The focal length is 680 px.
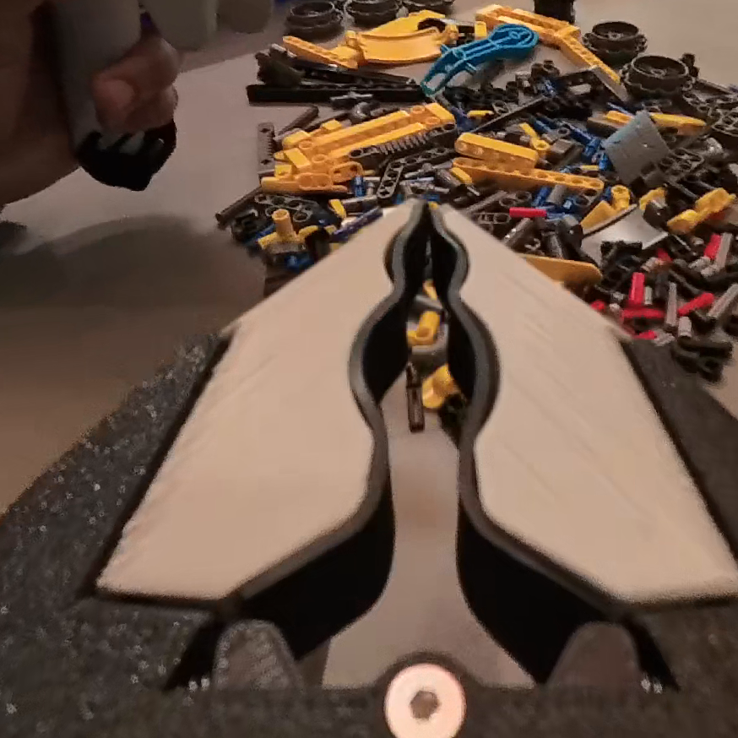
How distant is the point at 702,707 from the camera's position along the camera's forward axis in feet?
0.18

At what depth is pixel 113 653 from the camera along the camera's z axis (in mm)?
66

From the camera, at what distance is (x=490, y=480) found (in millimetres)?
76

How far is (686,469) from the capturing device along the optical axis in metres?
0.07

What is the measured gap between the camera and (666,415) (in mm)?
81

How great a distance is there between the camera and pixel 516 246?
267mm

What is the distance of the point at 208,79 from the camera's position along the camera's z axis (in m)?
0.42
